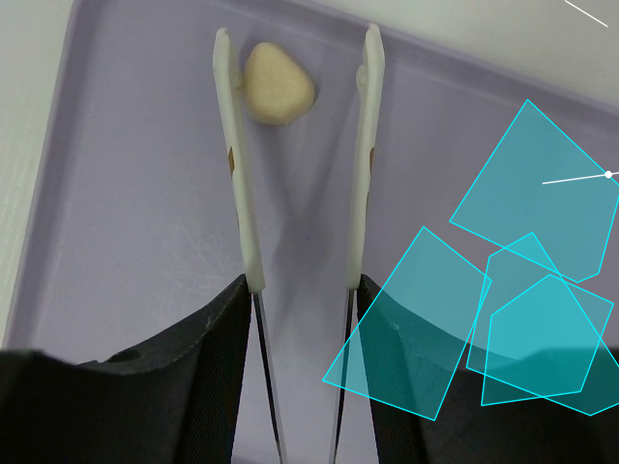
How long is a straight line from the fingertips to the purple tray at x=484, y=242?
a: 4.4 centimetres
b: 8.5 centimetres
b
